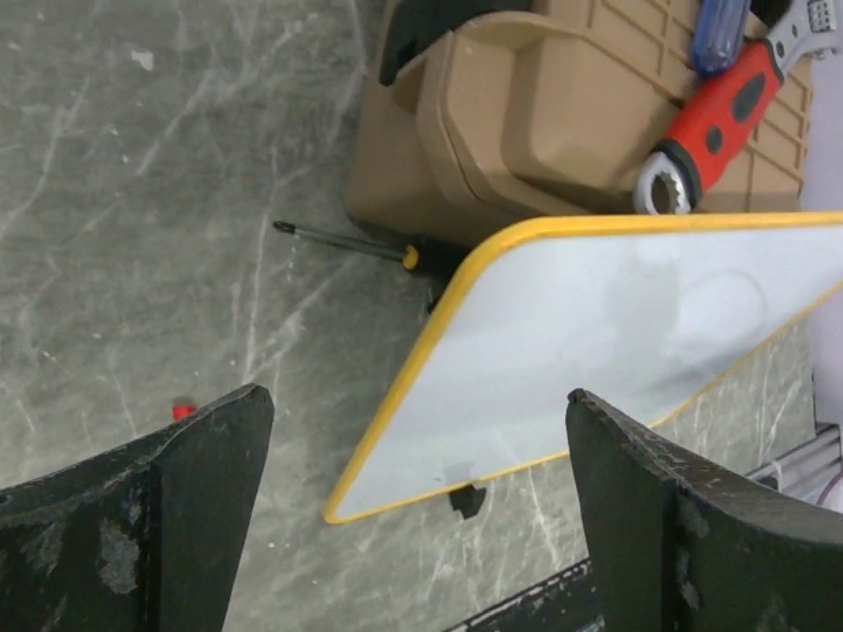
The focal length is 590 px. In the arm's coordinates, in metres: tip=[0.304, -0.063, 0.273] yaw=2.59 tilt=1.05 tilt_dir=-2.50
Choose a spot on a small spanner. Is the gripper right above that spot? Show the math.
Small spanner: at (717, 119)
Going straight down, the gripper lands at: (200, 375)
Error right in the image ≈ 0.171 m
Error up in the image ≈ 0.121 m
Image right, in the arm's axes = (cos(yaw), sin(yaw)) = (cos(2.59), sin(2.59)) = (-0.852, 0.524)
Image up, in the arm's axes = (-sin(yaw), cos(yaw)) = (-0.524, -0.852)
Move = error right × image right + error up × image up = 0.171 × (-0.852, 0.524) + 0.121 × (-0.524, -0.852) = (-0.209, -0.013) m
Target = tip + move = (0.304, -0.063) + (-0.209, -0.013) = (0.095, -0.076) m
Distance to move = √((-0.209)² + (-0.013)²) = 0.209 m
Lined up (within 0.02 m)? 0.209 ≥ 0.02, so no
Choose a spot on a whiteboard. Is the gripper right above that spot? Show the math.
Whiteboard: at (617, 307)
Going straight down, the gripper lands at: (200, 375)
Error right in the image ≈ 0.151 m
Error up in the image ≈ 0.038 m
Image right, in the arm's axes = (cos(yaw), sin(yaw)) = (cos(2.59), sin(2.59)) = (-0.852, 0.524)
Image up, in the arm's axes = (-sin(yaw), cos(yaw)) = (-0.524, -0.852)
Move = error right × image right + error up × image up = 0.151 × (-0.852, 0.524) + 0.038 × (-0.524, -0.852) = (-0.149, 0.047) m
Target = tip + move = (0.304, -0.063) + (-0.149, 0.047) = (0.155, -0.016) m
Distance to move = √((-0.149)² + 0.047²) = 0.156 m
Lined up (within 0.02 m)? 0.156 ≥ 0.02, so no
